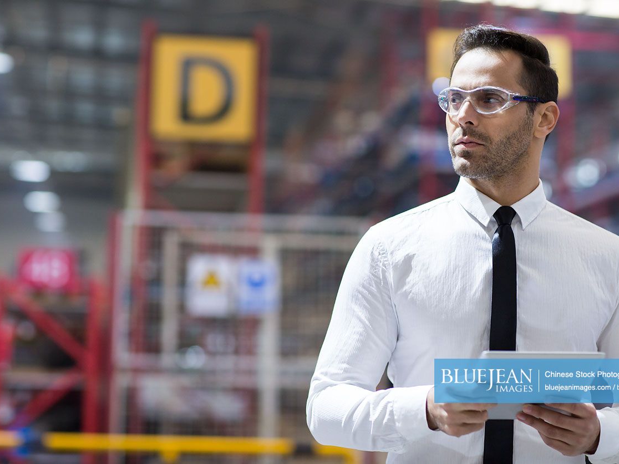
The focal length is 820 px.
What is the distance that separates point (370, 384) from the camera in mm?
1462

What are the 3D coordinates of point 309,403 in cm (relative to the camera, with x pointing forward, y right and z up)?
(147, 0, -31)

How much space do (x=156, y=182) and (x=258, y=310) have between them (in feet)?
8.72

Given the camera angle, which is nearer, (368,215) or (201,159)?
(201,159)

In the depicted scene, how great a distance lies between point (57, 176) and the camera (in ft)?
78.1

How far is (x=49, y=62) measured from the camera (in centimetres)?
1548

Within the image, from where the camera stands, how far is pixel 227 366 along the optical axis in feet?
19.4

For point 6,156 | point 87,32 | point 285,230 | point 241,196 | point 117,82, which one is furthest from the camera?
point 6,156

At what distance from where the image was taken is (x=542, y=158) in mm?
8745

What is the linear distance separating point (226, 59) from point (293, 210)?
7320 millimetres

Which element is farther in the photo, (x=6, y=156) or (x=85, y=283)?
(x=6, y=156)

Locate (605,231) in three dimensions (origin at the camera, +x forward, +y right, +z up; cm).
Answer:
(157, 57, 0)

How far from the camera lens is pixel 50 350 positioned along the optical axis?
8257 millimetres

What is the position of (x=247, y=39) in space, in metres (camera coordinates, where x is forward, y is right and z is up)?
(7.26, -0.55, 1.71)

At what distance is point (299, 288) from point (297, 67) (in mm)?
10494

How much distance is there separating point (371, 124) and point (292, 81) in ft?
19.7

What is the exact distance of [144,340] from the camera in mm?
6030

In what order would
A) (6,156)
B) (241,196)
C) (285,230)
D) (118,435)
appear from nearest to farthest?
(118,435), (285,230), (241,196), (6,156)

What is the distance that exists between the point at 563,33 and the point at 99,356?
5.71 metres

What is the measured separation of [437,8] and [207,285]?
495cm

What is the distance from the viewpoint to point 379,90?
1335 cm

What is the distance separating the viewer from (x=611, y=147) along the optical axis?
13.0m

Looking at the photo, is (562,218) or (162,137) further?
(162,137)
